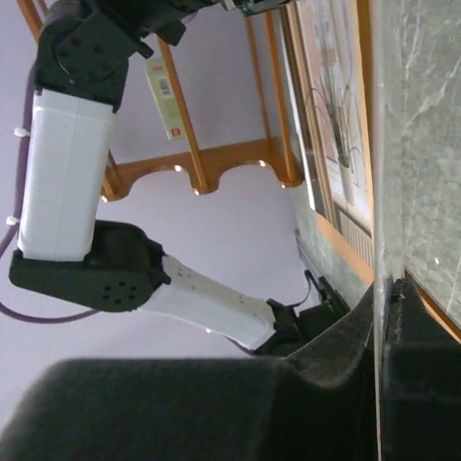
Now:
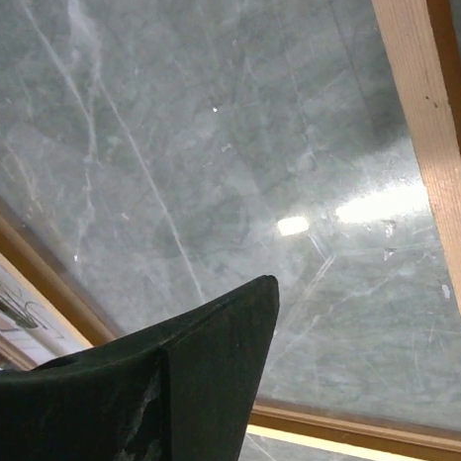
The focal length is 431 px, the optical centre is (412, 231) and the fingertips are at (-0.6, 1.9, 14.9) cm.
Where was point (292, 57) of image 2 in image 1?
out of view
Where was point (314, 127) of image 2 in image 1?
out of view
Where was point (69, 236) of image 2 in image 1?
[411, 109]
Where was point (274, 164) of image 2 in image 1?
out of view
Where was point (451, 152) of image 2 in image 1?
out of view
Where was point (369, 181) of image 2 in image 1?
out of view
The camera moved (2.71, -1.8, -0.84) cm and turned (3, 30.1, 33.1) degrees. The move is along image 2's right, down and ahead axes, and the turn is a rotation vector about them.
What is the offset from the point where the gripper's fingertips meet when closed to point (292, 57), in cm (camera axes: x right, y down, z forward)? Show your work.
Match in image 1: out of view, so can't triangulate
Depth by eye ~ 15.1 cm
Right of the camera = (x - centre x) * depth / focal length = (292 - 412) * 15.1 / 431 = -4.2 cm
Down from the camera = (y - centre y) * depth / focal length = (57 - 231) * 15.1 / 431 = -6.1 cm
Offset = (right, down, depth) - fingertips = (-4.2, -6.1, 15.1) - (-0.6, 1.9, 14.9) = (-3.6, -8.0, 0.2) cm
Between the fingers? no
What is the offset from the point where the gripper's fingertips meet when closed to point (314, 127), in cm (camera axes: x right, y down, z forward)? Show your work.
Match in image 1: out of view, so can't triangulate
Depth by eye ~ 16.6 cm
Right of the camera = (x - centre x) * depth / focal length = (314 - 412) * 16.6 / 431 = -3.8 cm
Down from the camera = (y - centre y) * depth / focal length = (127 - 231) * 16.6 / 431 = -4.0 cm
Offset = (right, down, depth) - fingertips = (-3.8, -4.0, 16.6) - (-0.6, 1.9, 14.9) = (-3.2, -5.9, 1.7) cm
Between the fingers? no
